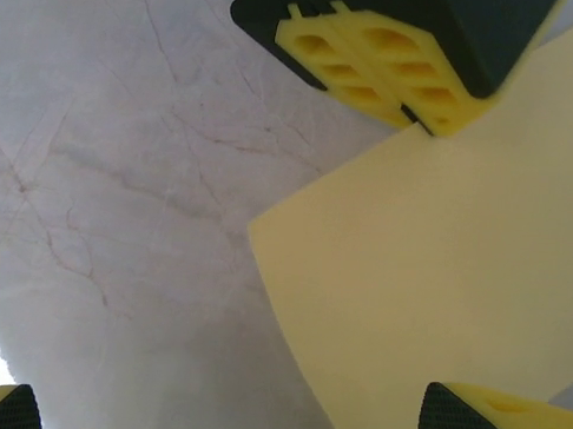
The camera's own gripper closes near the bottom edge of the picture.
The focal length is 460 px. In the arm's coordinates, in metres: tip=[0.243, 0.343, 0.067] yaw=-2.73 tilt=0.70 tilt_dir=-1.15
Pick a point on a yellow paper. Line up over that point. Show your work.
Yellow paper: at (441, 261)
Going straight down, the gripper lands at: (230, 386)
Offset right in the picture ≈ 0.071 m
Offset up in the picture ≈ 0.039 m
Picture right, in the arm's axes = (cos(yaw), sin(yaw)) = (cos(-2.73), sin(-2.73)) = (-0.916, -0.400)
Picture up, in the arm's axes = (-sin(yaw), cos(yaw)) = (0.400, -0.916)
Move = offset right × picture right + offset up × picture up = 0.071 × (-0.916, -0.400) + 0.039 × (0.400, -0.916) = (-0.049, -0.064) m
Target = tip + move = (0.243, 0.343) + (-0.049, -0.064) = (0.194, 0.279) m
Length of the move = √((-0.049)² + (-0.064)²) = 0.081 m
Lined up already (within 0.02 m)? 0.081 ≥ 0.02, so no
